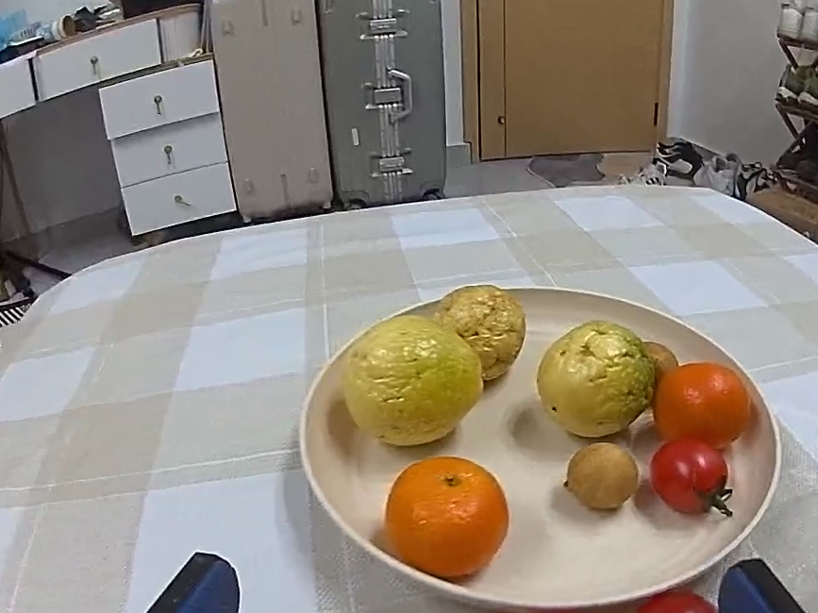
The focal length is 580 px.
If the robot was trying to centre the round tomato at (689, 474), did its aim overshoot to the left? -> yes
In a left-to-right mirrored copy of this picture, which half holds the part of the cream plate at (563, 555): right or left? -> left
